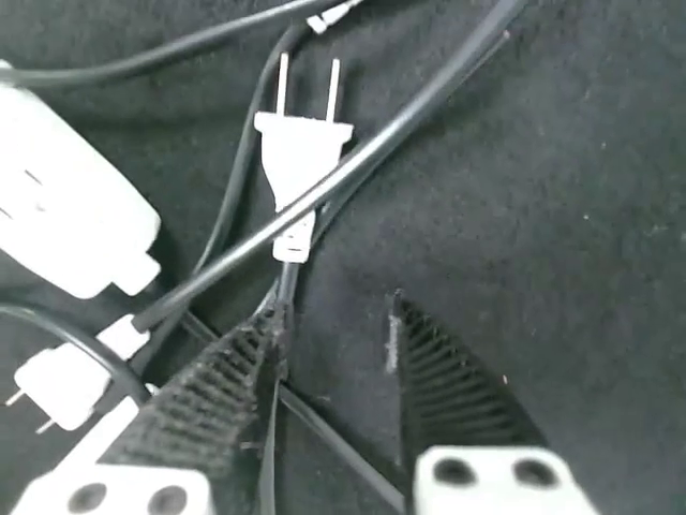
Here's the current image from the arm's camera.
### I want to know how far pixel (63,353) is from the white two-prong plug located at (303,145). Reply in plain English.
Straight-line distance, pixel (63,353) to the white two-prong plug located at (303,145): 3.5 inches.

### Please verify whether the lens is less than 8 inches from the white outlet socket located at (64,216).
yes

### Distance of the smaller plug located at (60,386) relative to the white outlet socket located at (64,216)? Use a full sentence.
Taking depth into account, the white outlet socket located at (64,216) and the smaller plug located at (60,386) are 2.1 inches apart.

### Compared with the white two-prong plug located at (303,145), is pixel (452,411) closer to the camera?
yes

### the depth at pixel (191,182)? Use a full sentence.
In this image, the depth of pixel (191,182) is roughly 5.3 inches.

